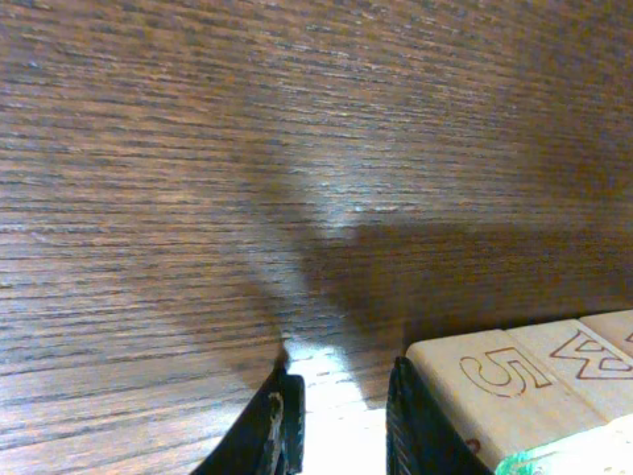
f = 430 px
Compare the depth of the point at (82, 71) and the point at (348, 269). Which is farther? Tell me briefly. The point at (348, 269), by depth.
How far is the point at (348, 269) to the point at (79, 329)? Tell me briefly. ~5.1 centimetres
Where along the depth axis is the point at (590, 98), counting from the camera? Tell me briefly. Somewhere near 9.0 centimetres.
What's the camera's distance to the point at (79, 329)? Tell me briefly. About 7.6 centimetres.
